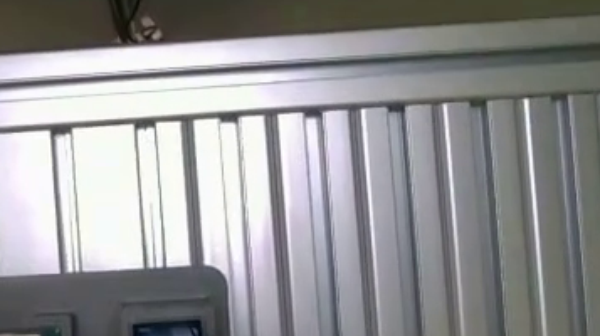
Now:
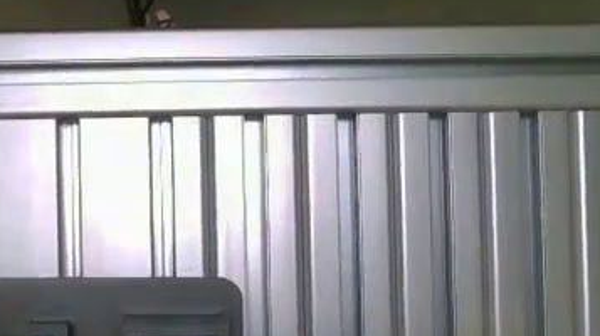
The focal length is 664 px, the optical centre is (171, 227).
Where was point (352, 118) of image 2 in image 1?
[318, 115]
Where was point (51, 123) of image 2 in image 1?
[46, 134]
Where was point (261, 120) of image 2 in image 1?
[236, 121]
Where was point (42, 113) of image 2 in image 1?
[38, 125]
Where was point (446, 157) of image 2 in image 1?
[406, 146]
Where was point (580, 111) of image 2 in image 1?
[526, 98]
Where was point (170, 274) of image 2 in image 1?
[161, 265]
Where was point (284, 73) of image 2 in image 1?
[255, 77]
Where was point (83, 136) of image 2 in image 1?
[75, 145]
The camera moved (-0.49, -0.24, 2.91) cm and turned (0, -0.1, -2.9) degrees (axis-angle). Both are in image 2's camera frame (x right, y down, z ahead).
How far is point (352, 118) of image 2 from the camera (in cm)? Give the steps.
Same point in image 1: (318, 115)
Lens distortion: small
Without the rotation = (318, 115) rotated by (0, 0.1, 2.9) degrees = (325, 123)
Parallax in x = 325 - 352 = -27 px
Pixels from centre = 325 - 171 = 154 px
Depth = (focal length × move right - pixels from centre × move ahead) / parallax = (664 × (-0.49) - 154 × 2.91) / (-27) = (-325.36 - 448.14) / (-27) = -773.5 / (-27) = 28.6 cm
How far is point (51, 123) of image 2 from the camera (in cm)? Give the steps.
Same point in image 1: (46, 134)
Lens distortion: small
Without the rotation = (46, 134) rotated by (0, 0.1, 2.9) degrees = (52, 128)
Parallax in y = 128 - 123 = 5 px, too small to triangulate
Depth ≈ 28.2 cm
